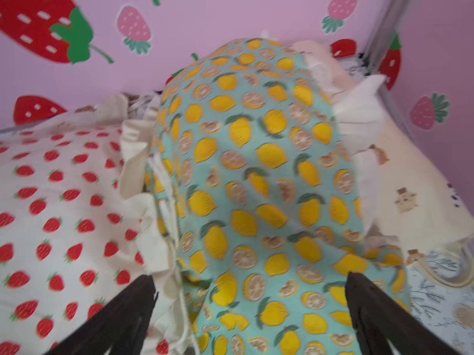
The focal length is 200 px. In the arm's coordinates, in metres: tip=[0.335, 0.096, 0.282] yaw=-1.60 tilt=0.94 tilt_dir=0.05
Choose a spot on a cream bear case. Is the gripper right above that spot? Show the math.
Cream bear case: pixel (405, 184)
Going straight down, the gripper lands at: (260, 286)
Error right in the image: about 0.196 m
Error up in the image: about 0.118 m
Image right, in the arm's axes = (cos(yaw), sin(yaw)) = (cos(-1.60), sin(-1.60)) = (-0.029, -1.000)
Image up, in the arm's axes = (-sin(yaw), cos(yaw)) = (1.000, -0.029)
Move = error right * image right + error up * image up = 0.196 * (-0.029, -1.000) + 0.118 * (1.000, -0.029) = (0.112, -0.199) m
New position = tip + move = (0.335, 0.096) + (0.112, -0.199) = (0.447, -0.103) m
Distance to move = sqrt(0.112^2 + (-0.199)^2) = 0.228 m
Lined up (within 0.02 m)? 0.228 >= 0.02, so no
